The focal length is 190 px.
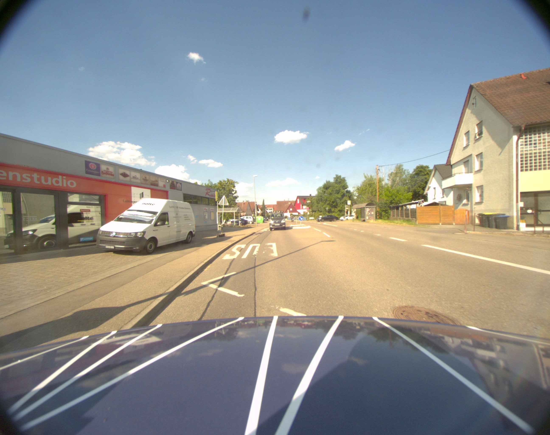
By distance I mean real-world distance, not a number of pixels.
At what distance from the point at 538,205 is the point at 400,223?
8300 millimetres

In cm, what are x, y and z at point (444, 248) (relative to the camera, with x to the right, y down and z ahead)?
(674, 116, 772)

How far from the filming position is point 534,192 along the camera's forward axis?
41.4 feet

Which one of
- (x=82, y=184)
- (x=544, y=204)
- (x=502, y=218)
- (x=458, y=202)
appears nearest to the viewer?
(x=82, y=184)

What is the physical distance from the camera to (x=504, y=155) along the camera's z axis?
13.3m

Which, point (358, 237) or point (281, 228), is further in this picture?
point (281, 228)

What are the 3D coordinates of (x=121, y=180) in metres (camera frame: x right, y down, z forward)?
(-9.43, -2.39, 11.79)

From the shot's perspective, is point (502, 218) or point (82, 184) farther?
point (502, 218)

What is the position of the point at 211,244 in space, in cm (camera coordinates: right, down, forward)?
(-396, 149, 1186)

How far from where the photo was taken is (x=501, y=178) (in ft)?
44.9

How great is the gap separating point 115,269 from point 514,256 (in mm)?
12848

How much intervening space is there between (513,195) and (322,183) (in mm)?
43699

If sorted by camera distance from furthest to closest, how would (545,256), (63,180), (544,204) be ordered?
(544,204)
(63,180)
(545,256)

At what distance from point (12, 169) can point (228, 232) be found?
1433 centimetres

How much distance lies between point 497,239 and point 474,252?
158 inches

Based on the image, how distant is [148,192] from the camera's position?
11932 mm

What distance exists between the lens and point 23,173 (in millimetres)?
6865

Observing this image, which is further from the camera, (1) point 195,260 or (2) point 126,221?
(2) point 126,221

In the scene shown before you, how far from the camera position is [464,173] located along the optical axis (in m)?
17.3

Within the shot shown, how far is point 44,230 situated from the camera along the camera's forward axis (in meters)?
8.66

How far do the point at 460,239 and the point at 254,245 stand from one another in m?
10.9

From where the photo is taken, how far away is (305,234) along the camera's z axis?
15.3m

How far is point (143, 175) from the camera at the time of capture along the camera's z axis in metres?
13.2
